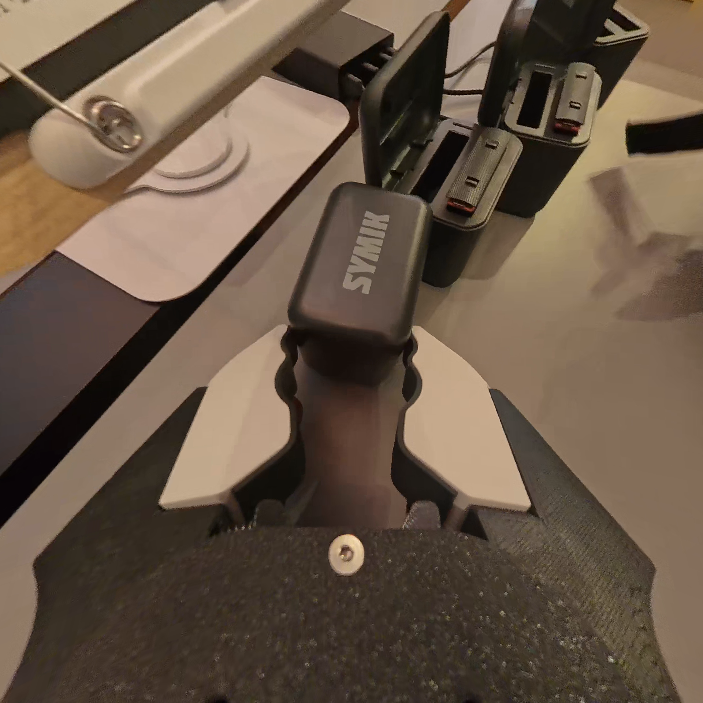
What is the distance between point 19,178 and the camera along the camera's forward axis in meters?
0.076

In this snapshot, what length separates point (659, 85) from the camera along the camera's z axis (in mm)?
252

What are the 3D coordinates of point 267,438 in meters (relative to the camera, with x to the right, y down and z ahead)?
(-0.021, 0.022, 0.074)

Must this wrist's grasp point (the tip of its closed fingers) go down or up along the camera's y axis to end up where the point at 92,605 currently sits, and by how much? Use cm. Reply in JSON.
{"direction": "down", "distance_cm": 4.9}

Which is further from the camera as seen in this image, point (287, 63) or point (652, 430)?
point (287, 63)

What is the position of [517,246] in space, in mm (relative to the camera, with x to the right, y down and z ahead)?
(108, -68, 191)

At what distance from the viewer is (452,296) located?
0.585 ft

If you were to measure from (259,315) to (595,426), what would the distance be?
0.189 m

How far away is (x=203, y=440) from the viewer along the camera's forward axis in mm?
73

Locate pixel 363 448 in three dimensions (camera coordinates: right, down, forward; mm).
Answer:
(6, 48, 146)

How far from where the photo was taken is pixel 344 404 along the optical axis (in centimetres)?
15.5

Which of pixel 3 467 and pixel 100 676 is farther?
pixel 3 467

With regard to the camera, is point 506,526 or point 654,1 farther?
point 654,1

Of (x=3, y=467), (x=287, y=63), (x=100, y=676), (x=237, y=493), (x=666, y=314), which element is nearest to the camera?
(x=100, y=676)

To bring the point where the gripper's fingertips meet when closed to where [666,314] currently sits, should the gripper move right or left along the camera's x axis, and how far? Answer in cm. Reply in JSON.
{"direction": "right", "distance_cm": 18.3}

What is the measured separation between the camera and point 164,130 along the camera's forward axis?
0.081 m

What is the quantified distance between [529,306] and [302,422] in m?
0.147

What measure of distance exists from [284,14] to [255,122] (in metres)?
0.171

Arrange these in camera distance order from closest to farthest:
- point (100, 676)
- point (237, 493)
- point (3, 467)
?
point (100, 676)
point (237, 493)
point (3, 467)

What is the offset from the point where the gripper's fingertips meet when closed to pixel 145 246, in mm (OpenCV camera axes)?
(-134, -60, 50)

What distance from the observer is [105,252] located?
0.629 feet

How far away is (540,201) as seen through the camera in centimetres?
18.6

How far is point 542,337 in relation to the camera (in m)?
0.166

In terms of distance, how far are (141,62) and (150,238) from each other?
0.144 metres

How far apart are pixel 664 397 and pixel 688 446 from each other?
0.95 inches

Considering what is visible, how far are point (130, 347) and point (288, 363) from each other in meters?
0.126

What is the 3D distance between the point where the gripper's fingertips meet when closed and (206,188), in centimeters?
16.1
